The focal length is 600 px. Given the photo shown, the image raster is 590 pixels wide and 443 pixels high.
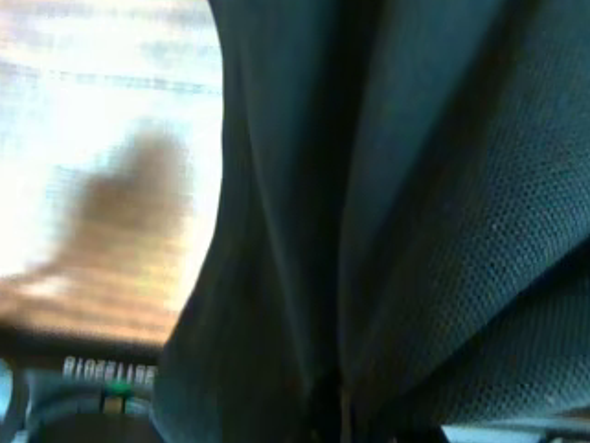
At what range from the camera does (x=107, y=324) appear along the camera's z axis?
0.942 ft

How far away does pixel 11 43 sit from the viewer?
0.213 metres

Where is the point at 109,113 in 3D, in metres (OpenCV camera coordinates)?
(-0.067, -0.040, 0.228)

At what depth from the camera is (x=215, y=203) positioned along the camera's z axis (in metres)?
0.253

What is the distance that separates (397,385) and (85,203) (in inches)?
7.63

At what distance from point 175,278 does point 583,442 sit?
25.0 cm

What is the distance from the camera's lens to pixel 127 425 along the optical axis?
0.259 m

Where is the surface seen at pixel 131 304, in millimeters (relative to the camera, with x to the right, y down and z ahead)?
(-72, 37, 281)

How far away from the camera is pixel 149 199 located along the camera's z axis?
25.0 cm

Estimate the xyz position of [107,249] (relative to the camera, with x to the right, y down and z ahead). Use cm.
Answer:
(-7.8, 1.1, 26.4)

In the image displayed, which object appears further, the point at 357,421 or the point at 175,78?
the point at 175,78

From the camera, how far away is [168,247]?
0.265 metres

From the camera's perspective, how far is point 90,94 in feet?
0.735

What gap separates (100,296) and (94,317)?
13mm

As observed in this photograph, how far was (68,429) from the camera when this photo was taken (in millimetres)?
246

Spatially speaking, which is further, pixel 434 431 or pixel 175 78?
pixel 175 78

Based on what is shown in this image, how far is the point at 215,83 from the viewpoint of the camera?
0.223m

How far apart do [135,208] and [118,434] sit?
3.57 inches

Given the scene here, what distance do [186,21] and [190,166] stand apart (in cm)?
5.8
